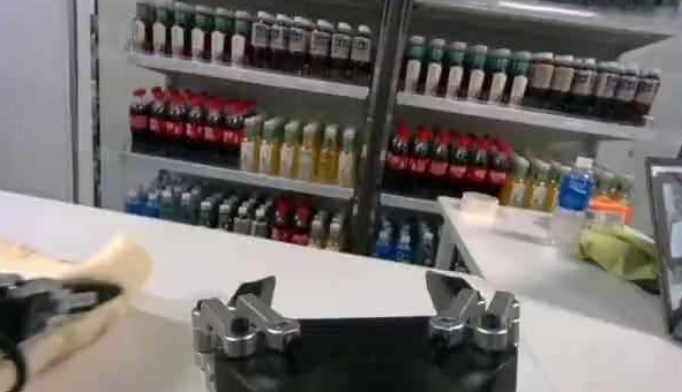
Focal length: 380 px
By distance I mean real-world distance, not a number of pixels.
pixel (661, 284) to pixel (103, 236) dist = 0.821 metres.
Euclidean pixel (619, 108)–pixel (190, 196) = 1.582 metres.
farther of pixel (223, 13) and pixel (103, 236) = Pixel (223, 13).
